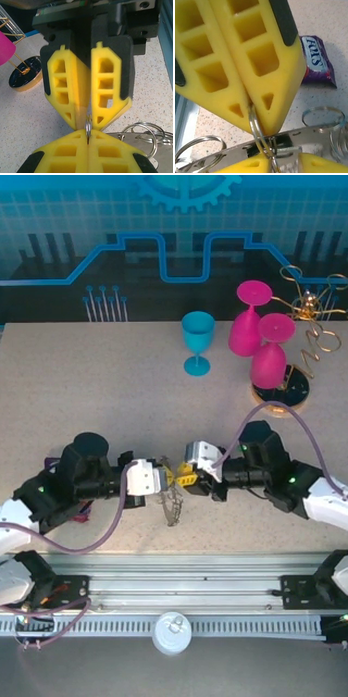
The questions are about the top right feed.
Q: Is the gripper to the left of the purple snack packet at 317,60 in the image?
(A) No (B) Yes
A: B
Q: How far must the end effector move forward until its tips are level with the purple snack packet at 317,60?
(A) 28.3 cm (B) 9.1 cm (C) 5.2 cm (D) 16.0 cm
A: A
